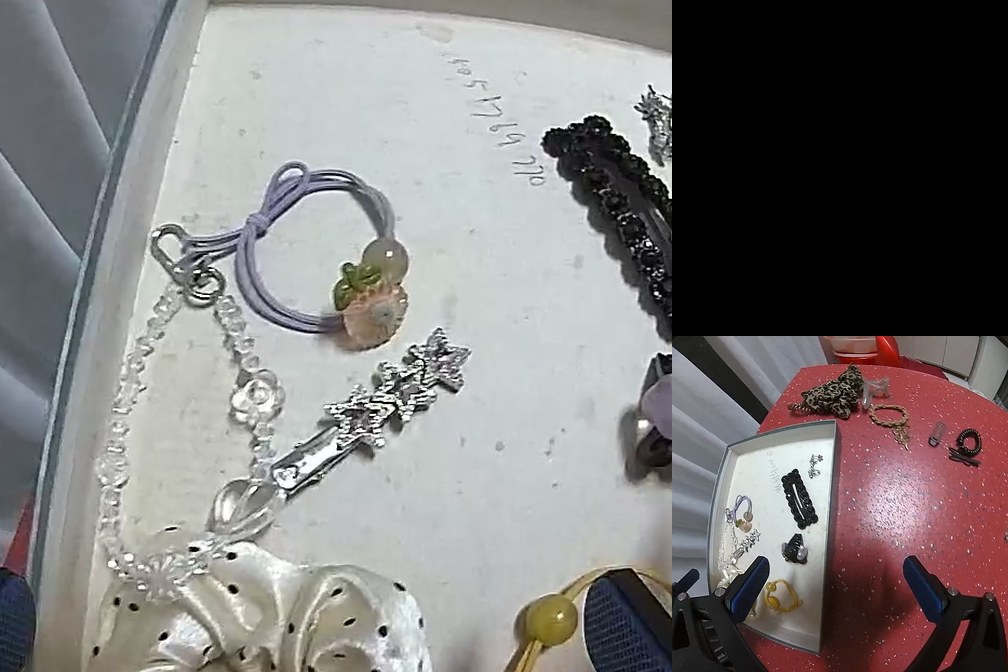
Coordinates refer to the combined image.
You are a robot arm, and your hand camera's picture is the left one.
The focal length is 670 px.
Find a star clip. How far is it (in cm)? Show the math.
Location: (386, 402)
Endpoints: (274, 485), (460, 347)
Apparent size = sqrt((460 - 274)^2 + (485 - 347)^2) = 232 px
Physical size ≈ 6.4 cm
Distance = focal length * physical size / apparent size = 670 * 6.4 / 232 = 18.5 cm
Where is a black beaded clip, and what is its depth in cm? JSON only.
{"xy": [638, 227], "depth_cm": 18.6}
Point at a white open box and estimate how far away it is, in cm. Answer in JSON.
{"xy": [453, 78], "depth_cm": 21.4}
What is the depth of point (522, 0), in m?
0.216
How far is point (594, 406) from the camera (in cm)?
17.8
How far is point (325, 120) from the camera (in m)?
0.211
